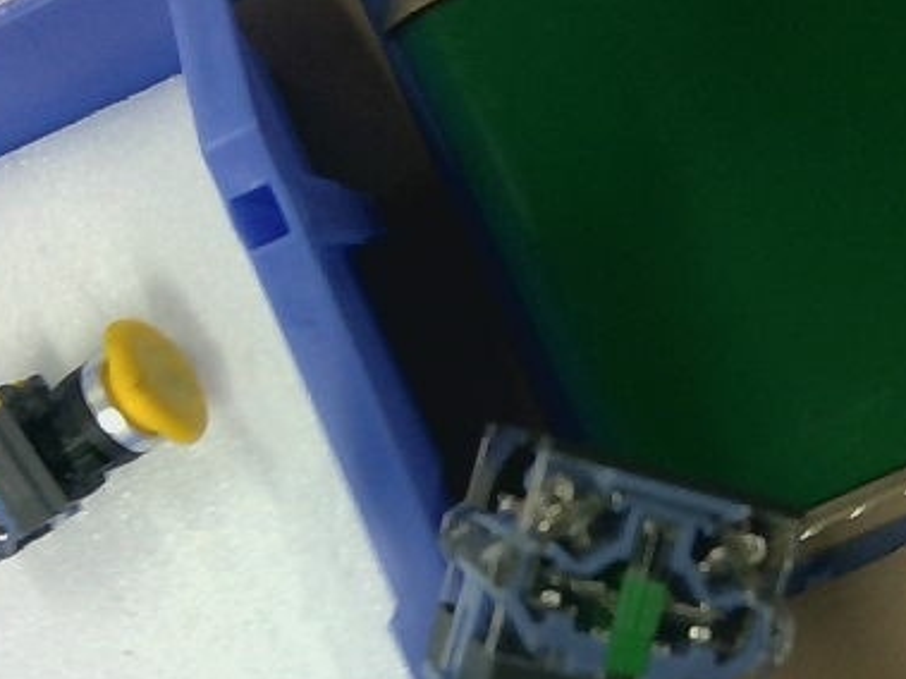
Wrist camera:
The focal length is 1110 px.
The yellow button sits 297 millimetres from the camera.
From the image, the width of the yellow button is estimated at 37 millimetres.
